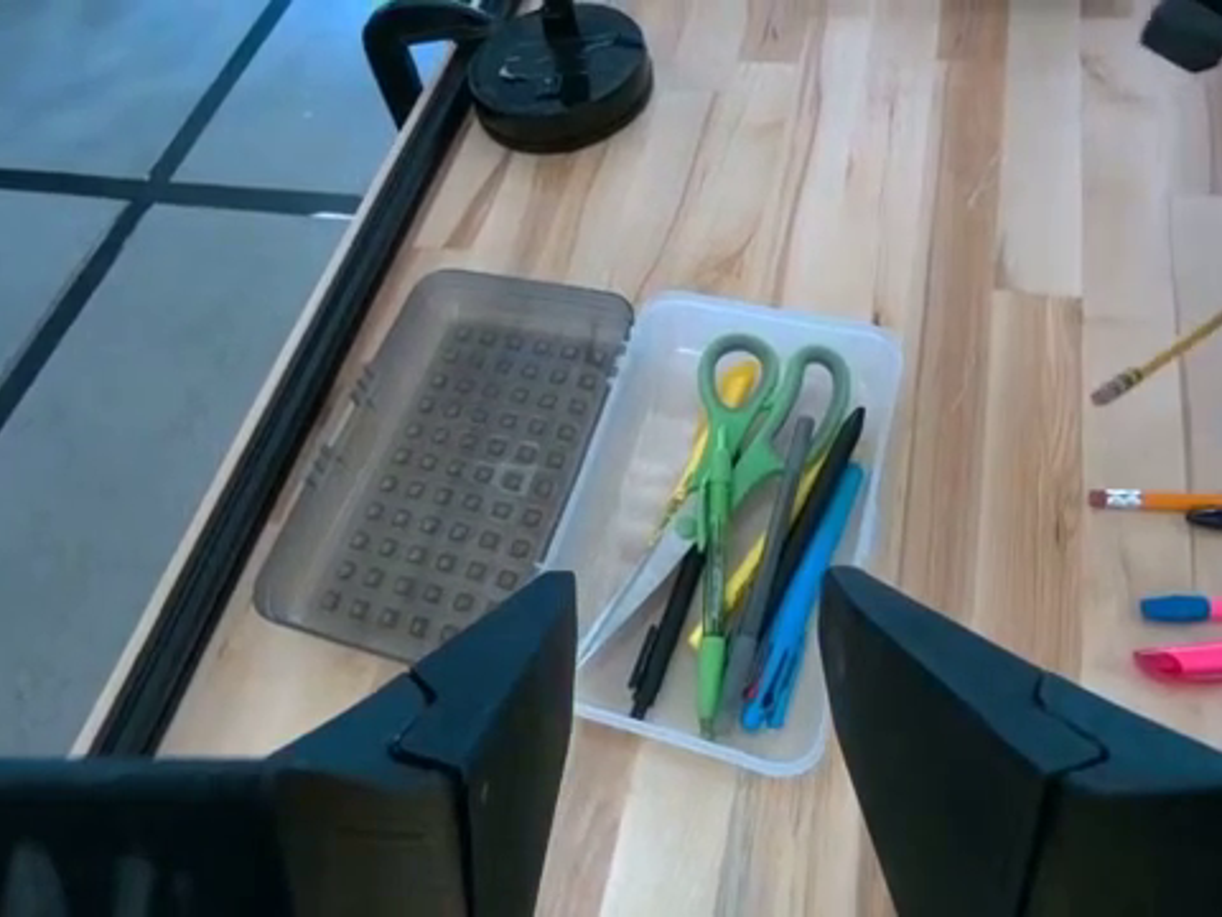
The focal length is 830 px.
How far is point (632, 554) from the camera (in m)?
0.400
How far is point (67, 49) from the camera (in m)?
2.388
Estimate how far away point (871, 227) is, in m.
0.480
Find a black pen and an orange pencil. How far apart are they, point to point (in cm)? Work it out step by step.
Black pen: pixel (663, 635), depth ≈ 36.5 cm
Orange pencil: pixel (1111, 497), depth ≈ 37.7 cm
Offset in the image plane ≈ 21.5 cm
Depth offset = 37.7 − 36.5 = 1.2 cm
Distance = √(offset in the image plane² + depth offset²) = √(21.5² + 1.2²) = 21.5 cm
